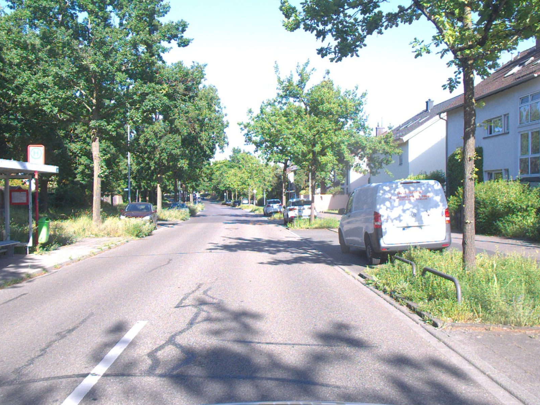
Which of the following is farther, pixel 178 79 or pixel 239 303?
pixel 178 79

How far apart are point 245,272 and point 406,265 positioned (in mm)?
3362

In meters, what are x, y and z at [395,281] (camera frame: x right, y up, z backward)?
(2.15, -1.30, -9.37)

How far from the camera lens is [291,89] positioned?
1183 inches

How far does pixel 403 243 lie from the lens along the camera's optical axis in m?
12.4

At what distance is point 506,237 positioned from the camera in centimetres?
1842

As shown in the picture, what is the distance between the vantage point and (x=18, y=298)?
934cm

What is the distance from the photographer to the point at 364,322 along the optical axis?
22.8 feet

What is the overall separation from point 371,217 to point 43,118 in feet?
65.7

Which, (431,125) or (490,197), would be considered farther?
(431,125)

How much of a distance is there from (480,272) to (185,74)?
18.5 metres

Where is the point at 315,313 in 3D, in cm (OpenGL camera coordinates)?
(62, -145, -747)

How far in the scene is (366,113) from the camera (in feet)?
97.2

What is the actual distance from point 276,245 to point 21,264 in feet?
27.0

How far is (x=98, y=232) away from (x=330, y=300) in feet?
56.1

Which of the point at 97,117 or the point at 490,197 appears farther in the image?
the point at 97,117

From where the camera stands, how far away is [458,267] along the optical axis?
8622mm

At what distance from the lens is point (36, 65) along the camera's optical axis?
920 inches

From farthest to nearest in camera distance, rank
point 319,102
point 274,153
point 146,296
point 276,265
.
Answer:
point 274,153 > point 319,102 > point 276,265 > point 146,296

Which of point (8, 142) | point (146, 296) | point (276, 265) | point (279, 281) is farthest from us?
point (8, 142)

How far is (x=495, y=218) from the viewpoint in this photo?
2035 centimetres

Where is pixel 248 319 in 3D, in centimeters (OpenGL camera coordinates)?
(-28, -144, -707)

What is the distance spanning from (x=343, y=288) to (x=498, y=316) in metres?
3.44
